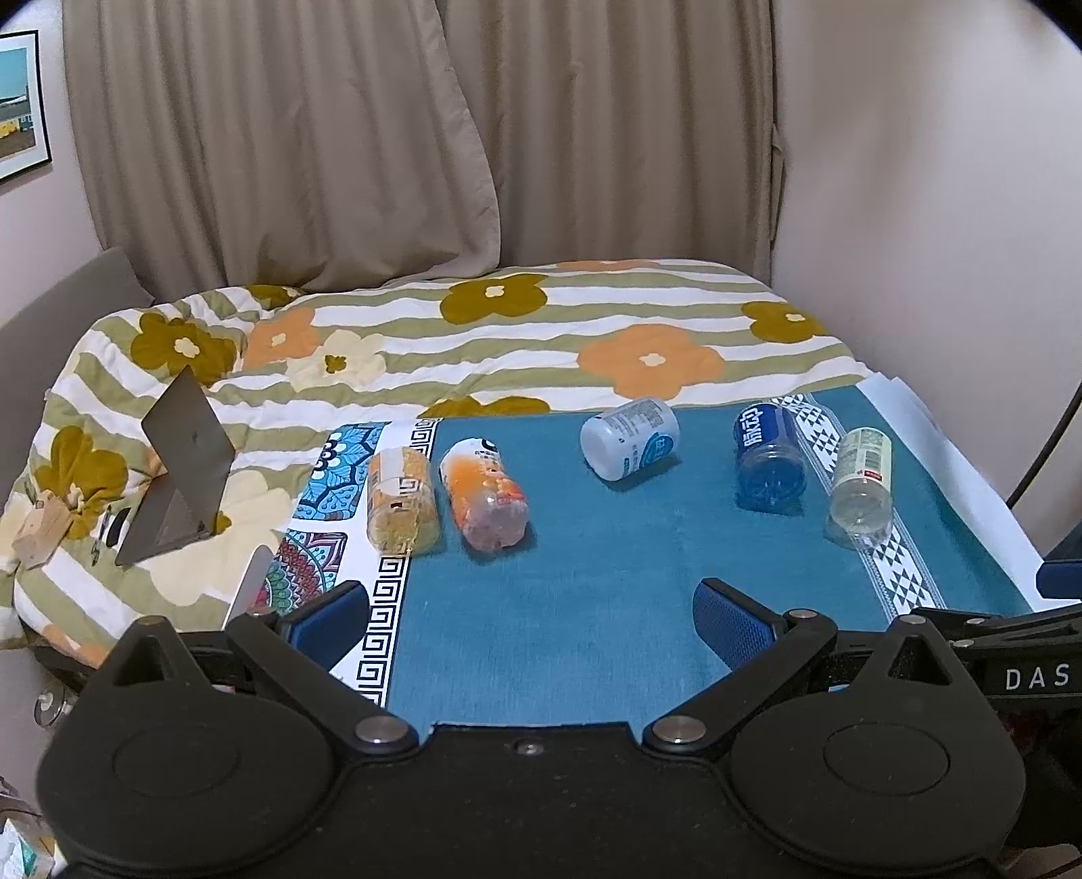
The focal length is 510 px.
1. Hey, could you tell me where the open laptop sits relative to the gripper camera? Give me x, y, z in cm, with the axes defined as x right, y down, z forward.
(-54.3, -0.3, 64.0)
2. Measured from the camera, what are the coordinates of the green label along x right, y down, z forward? Please use cm.
(30.3, -1.4, 38.4)
